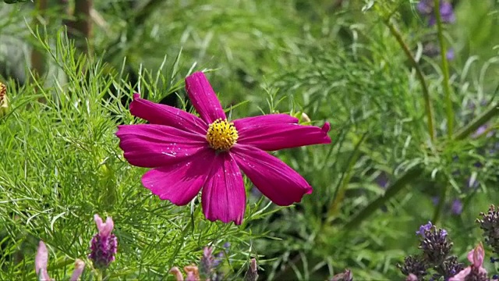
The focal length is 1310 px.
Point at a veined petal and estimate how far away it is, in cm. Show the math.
Location: (283, 136)
Edge pixels: (239, 136), (328, 136)
Apparent size = 328 - 239 = 89 px
Real size: about 3.2 cm
Depth = focal length * real size / apparent size = 1310 * 3.2 / 89 = 47.1 cm
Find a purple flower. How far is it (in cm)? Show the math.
Location: (103, 243)
Edge pixels: (101, 268), (107, 217)
Apparent size = sqrt((107 - 101)^2 + (268 - 217)^2) = 51 px
Real size: about 1.6 cm
Depth = focal length * real size / apparent size = 1310 * 1.6 / 51 = 41.1 cm
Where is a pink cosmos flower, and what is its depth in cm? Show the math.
Location: (214, 153)
Edge pixels: (116, 134), (330, 142)
Apparent size = sqrt((330 - 116)^2 + (142 - 134)^2) = 214 px
Real size: about 7.6 cm
Depth = focal length * real size / apparent size = 1310 * 7.6 / 214 = 46.5 cm
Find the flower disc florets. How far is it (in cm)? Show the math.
Location: (221, 135)
Edge pixels: (219, 150), (224, 120)
Apparent size = sqrt((224 - 219)^2 + (150 - 120)^2) = 30 px
Real size: about 1.1 cm
Depth = focal length * real size / apparent size = 1310 * 1.1 / 30 = 48.0 cm
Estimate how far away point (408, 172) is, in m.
0.655
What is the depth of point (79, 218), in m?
0.484
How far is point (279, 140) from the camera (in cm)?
47.7
